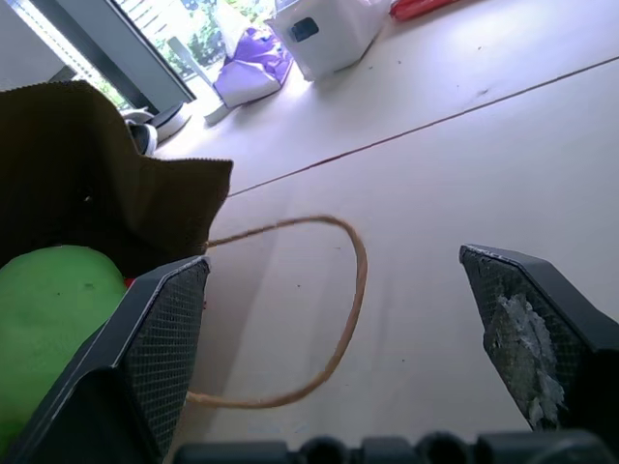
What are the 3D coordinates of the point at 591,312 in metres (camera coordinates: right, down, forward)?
(0.048, 0.014, 0.064)

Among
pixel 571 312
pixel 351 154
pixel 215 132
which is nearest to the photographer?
pixel 571 312

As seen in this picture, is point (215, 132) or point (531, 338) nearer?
point (531, 338)

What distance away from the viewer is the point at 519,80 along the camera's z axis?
0.744 ft

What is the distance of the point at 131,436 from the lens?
0.06 meters

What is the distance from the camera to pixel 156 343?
0.07m

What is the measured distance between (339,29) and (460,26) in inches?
4.66

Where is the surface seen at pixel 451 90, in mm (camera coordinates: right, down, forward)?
(102, -98, 263)

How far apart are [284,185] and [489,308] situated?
0.23 meters

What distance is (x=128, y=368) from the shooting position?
0.06m

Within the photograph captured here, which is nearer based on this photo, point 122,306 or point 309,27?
point 122,306

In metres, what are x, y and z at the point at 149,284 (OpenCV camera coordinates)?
(-0.031, 0.011, 0.077)

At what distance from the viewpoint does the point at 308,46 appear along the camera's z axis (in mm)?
408

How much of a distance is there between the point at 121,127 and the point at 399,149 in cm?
16.4

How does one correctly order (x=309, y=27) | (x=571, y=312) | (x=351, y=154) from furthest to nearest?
1. (x=309, y=27)
2. (x=351, y=154)
3. (x=571, y=312)

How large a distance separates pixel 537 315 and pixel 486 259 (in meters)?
0.02

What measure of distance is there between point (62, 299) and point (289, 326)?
0.10m

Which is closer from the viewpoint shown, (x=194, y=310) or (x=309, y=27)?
(x=194, y=310)

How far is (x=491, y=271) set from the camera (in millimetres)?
87

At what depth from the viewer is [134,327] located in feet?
0.21

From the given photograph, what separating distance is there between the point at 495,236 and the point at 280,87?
1.360ft

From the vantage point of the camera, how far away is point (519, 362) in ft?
0.24

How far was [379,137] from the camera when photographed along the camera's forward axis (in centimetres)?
27.4
